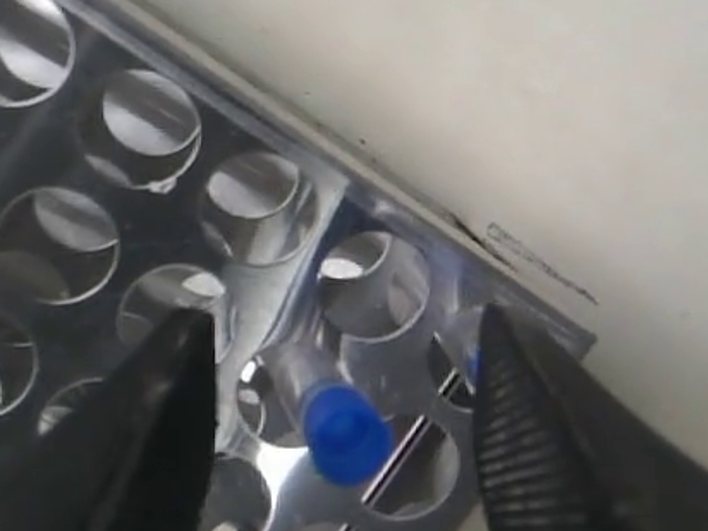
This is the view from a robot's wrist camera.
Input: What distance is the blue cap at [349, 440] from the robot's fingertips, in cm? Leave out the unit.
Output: 1.6
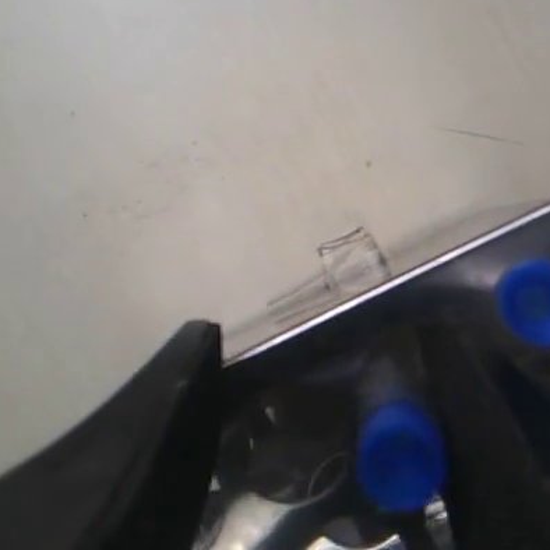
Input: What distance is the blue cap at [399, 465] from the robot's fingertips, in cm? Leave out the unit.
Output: 3.3
